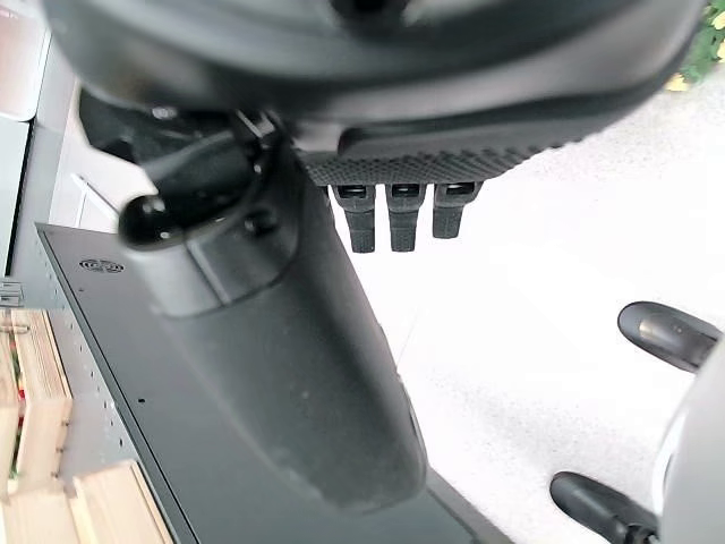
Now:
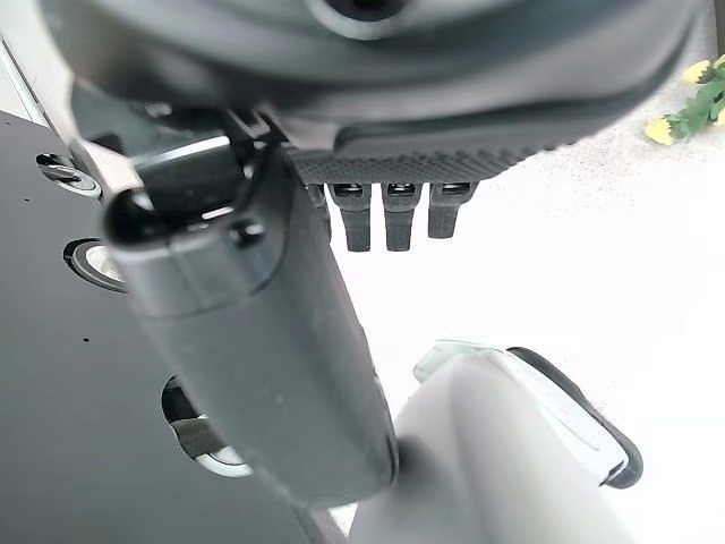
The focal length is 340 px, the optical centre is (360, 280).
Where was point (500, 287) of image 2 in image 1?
[575, 245]
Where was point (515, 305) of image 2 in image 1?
[595, 255]
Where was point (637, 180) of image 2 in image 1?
[667, 122]
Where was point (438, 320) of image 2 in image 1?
[527, 290]
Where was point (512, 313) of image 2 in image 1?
[595, 263]
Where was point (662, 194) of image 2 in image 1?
[693, 126]
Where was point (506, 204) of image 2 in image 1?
[558, 176]
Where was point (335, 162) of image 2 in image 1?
on the gripper
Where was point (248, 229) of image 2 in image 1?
moved
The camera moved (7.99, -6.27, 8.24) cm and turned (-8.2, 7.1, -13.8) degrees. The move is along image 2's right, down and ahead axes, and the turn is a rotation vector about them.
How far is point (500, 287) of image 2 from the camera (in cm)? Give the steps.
In image 1: (575, 245)
Lens distortion: small
Corrected for the turn = (575, 245) rotated by (8.2, -7.1, 13.8) degrees = (530, 245)
Parallax in y = 245 - 287 = -42 px
Pixels from centre = 245 - 280 = -35 px
Depth = (focal length × move down - pixels from centre × move ahead) / parallax = (340 × (-6.27) - (-35) × 8.24) / (-42) = (-2131.8 - (-288.4)) / (-42) = -1843.4 / (-42) = 43.9 cm
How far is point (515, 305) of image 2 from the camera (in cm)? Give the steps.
In image 1: (595, 255)
Lens distortion: small
Corrected for the turn = (595, 255) rotated by (8.2, -7.1, 13.8) degrees = (544, 258)
Parallax in y = 258 - 305 = -47 px
Pixels from centre = 258 - 280 = -22 px
Depth = (focal length × move down - pixels from centre × move ahead) / parallax = (340 × (-6.27) - (-22) × 8.24) / (-47) = (-2131.8 - (-181.28)) / (-47) = -1950.52 / (-47) = 41.5 cm
